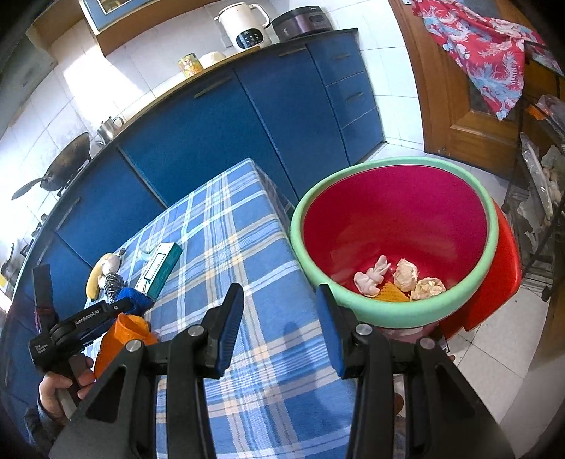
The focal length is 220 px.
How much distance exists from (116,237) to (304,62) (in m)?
1.016

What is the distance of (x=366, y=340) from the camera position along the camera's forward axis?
70 millimetres

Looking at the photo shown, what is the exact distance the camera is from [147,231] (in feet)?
1.429

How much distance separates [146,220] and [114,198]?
145 millimetres

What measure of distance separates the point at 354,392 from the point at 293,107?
927 mm

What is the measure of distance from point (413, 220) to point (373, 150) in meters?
1.099

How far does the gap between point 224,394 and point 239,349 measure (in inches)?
1.73

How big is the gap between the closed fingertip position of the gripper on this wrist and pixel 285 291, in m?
0.059

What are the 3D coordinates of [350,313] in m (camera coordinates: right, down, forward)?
(0.032, 0.037, 0.091)

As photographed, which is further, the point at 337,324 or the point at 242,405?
the point at 242,405

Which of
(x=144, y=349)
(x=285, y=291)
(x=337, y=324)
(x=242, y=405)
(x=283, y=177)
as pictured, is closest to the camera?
(x=144, y=349)

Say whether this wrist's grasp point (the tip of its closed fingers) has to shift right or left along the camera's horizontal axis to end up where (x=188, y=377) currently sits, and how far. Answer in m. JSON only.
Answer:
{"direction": "left", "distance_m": 0.030}

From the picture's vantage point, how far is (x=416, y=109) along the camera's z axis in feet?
2.883

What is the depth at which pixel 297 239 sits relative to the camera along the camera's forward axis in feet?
0.756

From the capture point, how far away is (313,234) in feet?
0.931

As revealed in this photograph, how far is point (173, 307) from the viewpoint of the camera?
23.2 cm

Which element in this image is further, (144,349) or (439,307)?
(439,307)

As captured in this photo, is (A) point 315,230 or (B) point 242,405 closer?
(B) point 242,405

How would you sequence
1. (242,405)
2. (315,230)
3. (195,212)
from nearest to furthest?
(242,405), (315,230), (195,212)

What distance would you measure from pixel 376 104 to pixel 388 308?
1.340m

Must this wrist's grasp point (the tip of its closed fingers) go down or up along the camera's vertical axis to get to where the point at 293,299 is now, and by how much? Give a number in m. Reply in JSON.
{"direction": "down", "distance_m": 0.019}

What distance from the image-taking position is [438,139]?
87.8 cm

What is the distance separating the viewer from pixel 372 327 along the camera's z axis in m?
0.077

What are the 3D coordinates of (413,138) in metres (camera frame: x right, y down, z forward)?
(0.802, -0.578, 1.038)

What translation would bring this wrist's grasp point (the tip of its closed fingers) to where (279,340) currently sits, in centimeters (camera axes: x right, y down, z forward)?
(-0.2, 4.8, 2.8)

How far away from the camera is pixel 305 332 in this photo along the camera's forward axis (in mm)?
153

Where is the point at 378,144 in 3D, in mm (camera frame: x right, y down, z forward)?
(646, -594, 1247)
